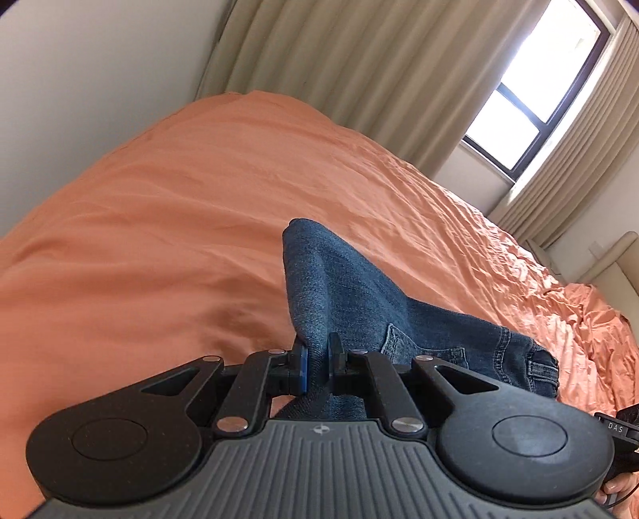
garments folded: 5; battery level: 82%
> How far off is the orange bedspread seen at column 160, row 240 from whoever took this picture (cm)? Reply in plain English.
Estimated at 30.4 cm.
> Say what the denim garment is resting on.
The denim garment is resting on the orange bedding.
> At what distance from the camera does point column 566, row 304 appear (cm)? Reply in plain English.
Its depth is about 100.4 cm.
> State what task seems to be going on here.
The gripper seems to be handling a pair of jeans on a bed, perhaps to fold them.
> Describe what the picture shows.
A black two-fingered gripper holds a piece of blue denim clothing over a bed with orange bedding, with beige curtains and a window in the background.
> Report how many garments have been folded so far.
5 garments
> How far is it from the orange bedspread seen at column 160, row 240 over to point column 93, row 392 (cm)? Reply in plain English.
About 18.6 cm, straight-line.
